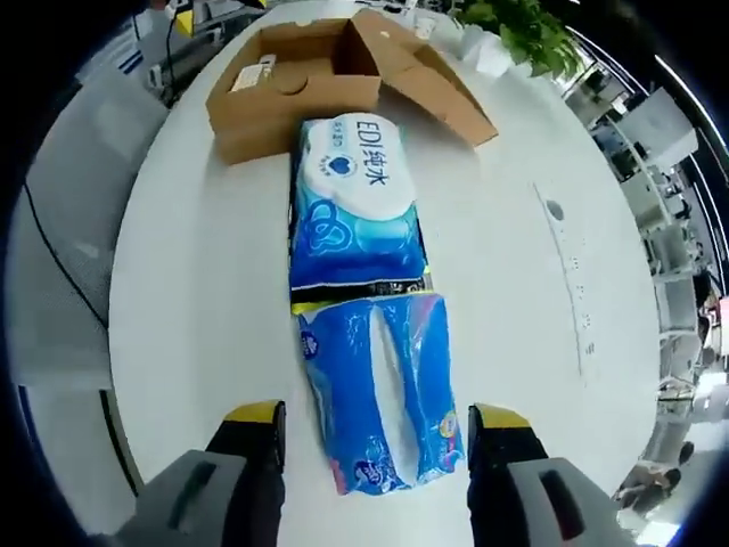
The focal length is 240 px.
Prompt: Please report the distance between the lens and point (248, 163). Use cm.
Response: 20.0

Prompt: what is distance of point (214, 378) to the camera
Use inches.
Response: 6.2

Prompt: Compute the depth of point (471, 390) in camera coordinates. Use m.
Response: 0.193

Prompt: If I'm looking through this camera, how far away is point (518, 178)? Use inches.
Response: 10.5

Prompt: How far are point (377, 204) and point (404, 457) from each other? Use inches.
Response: 5.9

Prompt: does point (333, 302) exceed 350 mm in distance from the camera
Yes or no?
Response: No.

